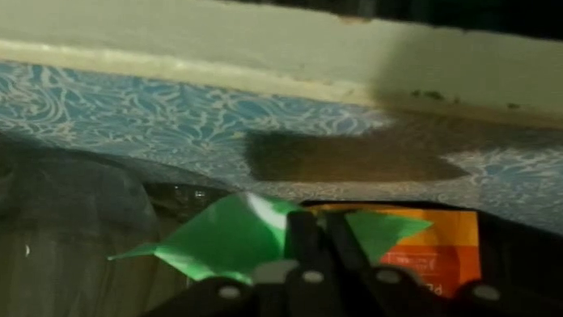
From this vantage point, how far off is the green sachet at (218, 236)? 181 mm
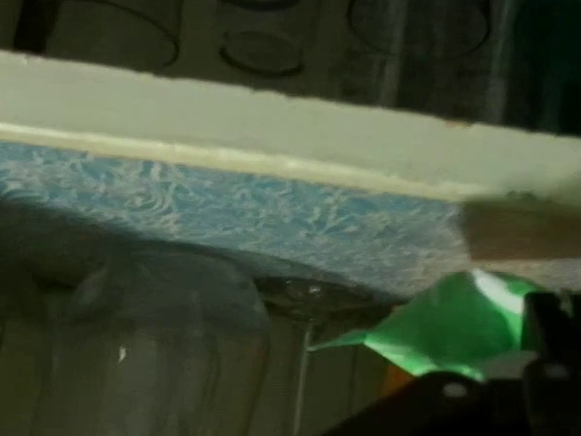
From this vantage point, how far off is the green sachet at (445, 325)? 178 mm
